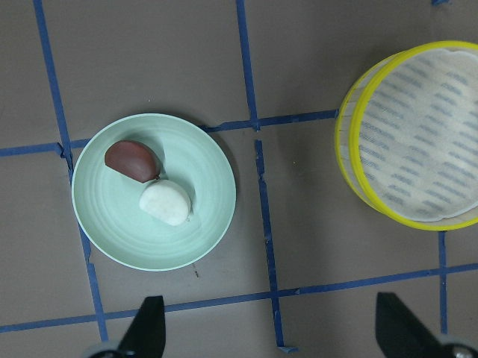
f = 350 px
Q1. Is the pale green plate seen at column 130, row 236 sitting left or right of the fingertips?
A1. Left.

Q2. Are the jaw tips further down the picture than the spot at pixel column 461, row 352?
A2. No.

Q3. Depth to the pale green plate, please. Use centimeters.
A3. Approx. 45.7 cm.

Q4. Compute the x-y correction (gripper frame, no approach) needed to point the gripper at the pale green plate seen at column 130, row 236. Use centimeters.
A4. 16.1 cm to the left and 5.0 cm down.

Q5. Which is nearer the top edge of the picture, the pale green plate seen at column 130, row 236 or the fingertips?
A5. The pale green plate seen at column 130, row 236.

